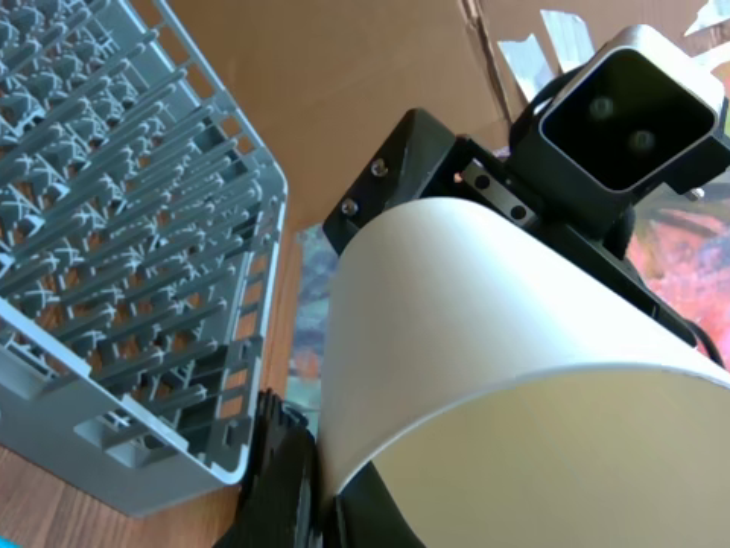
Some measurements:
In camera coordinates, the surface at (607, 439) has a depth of 117 mm.
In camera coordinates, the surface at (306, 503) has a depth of 69 mm.
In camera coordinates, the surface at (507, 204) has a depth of 210 mm.
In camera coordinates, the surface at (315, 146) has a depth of 839 mm.
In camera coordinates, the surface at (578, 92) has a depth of 178 mm.
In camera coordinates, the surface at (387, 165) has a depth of 190 mm.
